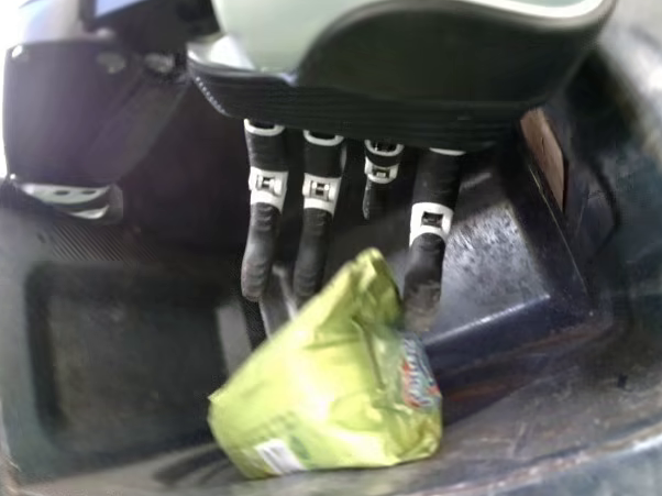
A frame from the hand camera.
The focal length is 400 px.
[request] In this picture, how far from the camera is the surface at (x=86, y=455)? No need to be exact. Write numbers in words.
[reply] twenty-two centimetres
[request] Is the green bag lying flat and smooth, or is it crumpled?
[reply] It is crumpled.
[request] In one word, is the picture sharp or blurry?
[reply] Blurry
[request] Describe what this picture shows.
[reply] A robot hand with black and white fingers hangs over a shiny yellow-green packet in a dark, bin-like space.
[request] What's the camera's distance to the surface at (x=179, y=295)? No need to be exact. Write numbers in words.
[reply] thirty-five centimetres
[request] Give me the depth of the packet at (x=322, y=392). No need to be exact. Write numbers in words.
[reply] ten centimetres
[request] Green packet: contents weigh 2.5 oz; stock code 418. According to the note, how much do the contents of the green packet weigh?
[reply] 2.5 oz
